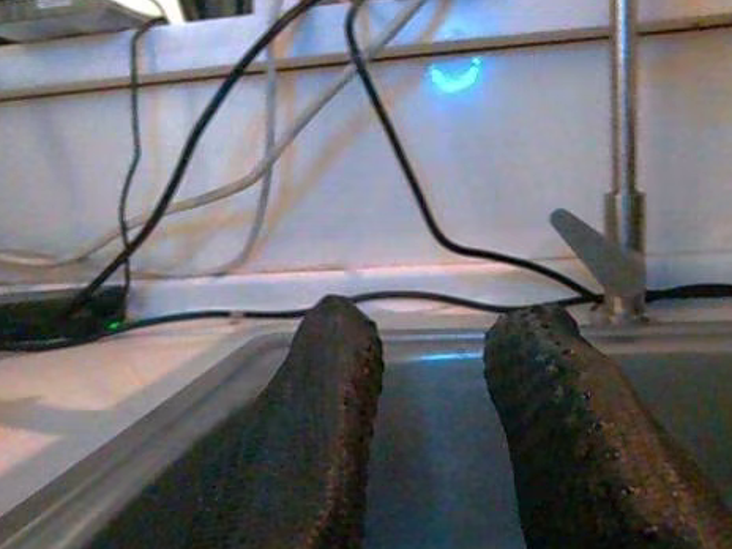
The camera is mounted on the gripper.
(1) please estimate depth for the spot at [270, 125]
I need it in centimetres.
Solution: 47.7cm.
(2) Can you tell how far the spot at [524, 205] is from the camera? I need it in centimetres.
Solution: 47.0cm.
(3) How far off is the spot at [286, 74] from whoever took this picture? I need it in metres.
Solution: 0.481m.
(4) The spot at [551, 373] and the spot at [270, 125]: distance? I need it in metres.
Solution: 0.427m.
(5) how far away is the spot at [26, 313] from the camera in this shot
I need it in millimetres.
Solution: 511mm.
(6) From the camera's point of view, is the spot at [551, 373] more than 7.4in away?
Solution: Nope.
